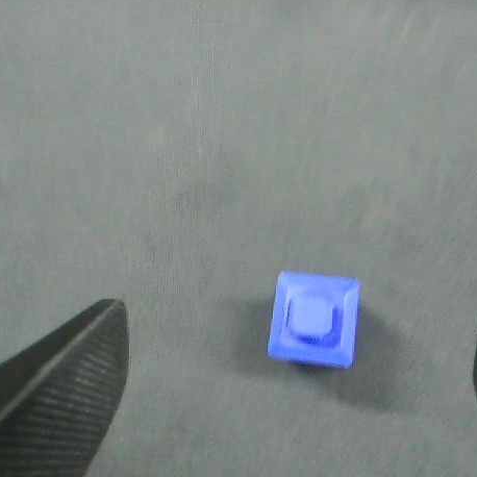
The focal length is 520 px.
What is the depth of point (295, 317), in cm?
26.4
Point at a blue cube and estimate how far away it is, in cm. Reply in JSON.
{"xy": [315, 312], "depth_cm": 26.4}
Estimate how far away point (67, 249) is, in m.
0.383
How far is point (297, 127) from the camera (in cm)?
39.7
